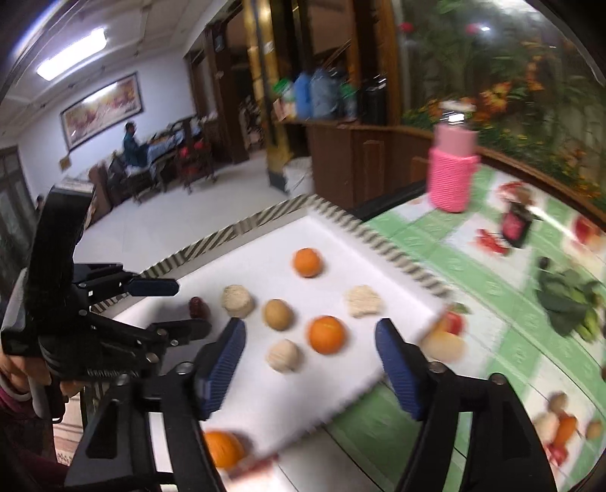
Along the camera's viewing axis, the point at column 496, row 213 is 33.3 cm out.
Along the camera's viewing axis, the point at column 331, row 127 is 126.1 cm out.
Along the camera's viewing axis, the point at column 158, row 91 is 278.5 cm out.
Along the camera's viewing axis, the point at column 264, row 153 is 365.0 cm out.
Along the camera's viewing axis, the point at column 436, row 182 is 32.9 cm out.
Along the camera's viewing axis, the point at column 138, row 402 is 5.5 cm out.
